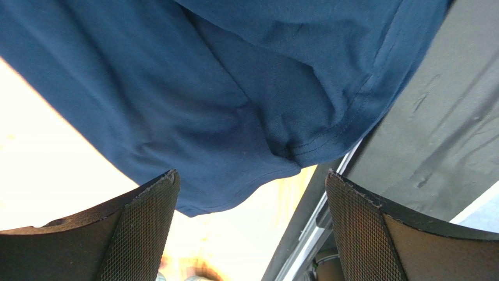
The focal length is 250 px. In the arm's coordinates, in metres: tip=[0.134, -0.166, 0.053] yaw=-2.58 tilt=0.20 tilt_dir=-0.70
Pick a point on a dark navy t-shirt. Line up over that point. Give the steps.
Dark navy t-shirt: pixel (231, 91)
Going straight down, the gripper lands at: (255, 143)
Gap right in the image: about -0.017 m
Gap up in the image: about 0.029 m
Image right, in the arm's axes = (cos(yaw), sin(yaw)) = (cos(-2.58), sin(-2.58)) = (-0.846, -0.533)
Image up, in the arm's axes = (-sin(yaw), cos(yaw)) = (0.533, -0.846)
Move = gap right * image right + gap up * image up = -0.017 * (-0.846, -0.533) + 0.029 * (0.533, -0.846) = (0.030, -0.015) m
Target = tip + move = (0.134, -0.166) + (0.030, -0.015) = (0.164, -0.181) m
Length of the move = sqrt(0.030^2 + (-0.015)^2) = 0.034 m
Lined up before moving (within 0.02 m)? 0.034 >= 0.02, so no
